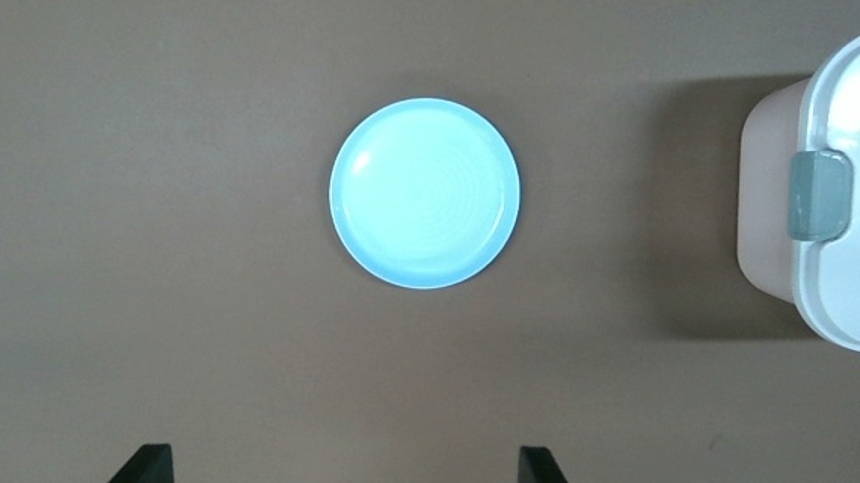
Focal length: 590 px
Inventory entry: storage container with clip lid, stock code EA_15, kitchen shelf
<question>Fingertips to the white lidded box at 818,215, what's the distance? (Unit: m)</question>
<answer>0.421 meters.</answer>
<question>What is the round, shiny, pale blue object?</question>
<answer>It is a light-blue plate.</answer>
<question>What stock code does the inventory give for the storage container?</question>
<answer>Stock code EA_15</answer>
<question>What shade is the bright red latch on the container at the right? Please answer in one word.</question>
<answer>Grey-green</answer>
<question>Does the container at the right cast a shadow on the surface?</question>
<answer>Yes, there is a dark shadow beside it on the surface.</answer>
